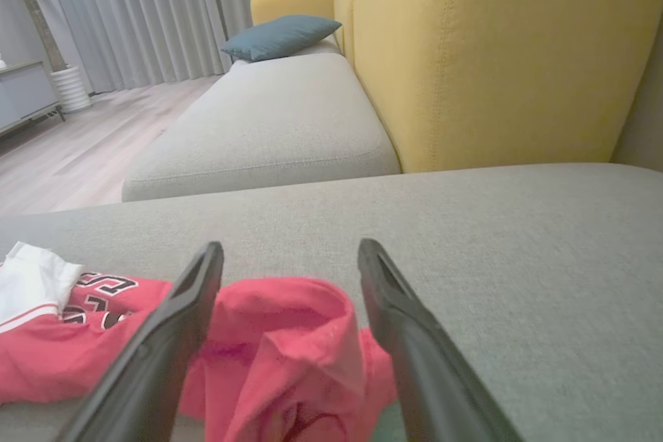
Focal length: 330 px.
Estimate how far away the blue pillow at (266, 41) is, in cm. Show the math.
Real span ≈ 52.9 cm
Edges: (230, 54), (332, 20)
Span in pixels = √((332 − 230)² + (54 − 20)²) = 108 px
Depth = focal length × real span ÷ span in pixels = 330 × 52.9 ÷ 108 = 161.6 cm
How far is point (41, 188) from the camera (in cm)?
162.9
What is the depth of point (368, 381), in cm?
15.8
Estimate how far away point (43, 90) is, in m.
2.645
